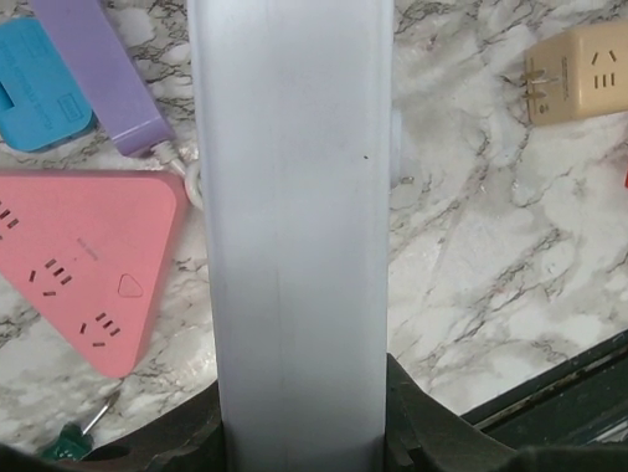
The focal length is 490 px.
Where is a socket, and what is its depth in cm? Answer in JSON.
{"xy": [81, 241], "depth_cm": 28.2}
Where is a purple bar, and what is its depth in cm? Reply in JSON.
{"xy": [78, 27], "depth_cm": 24.9}
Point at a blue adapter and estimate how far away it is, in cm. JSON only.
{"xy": [29, 93], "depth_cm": 27.8}
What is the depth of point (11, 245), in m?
0.28
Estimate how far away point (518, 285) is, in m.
0.40
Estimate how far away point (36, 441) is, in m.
0.34
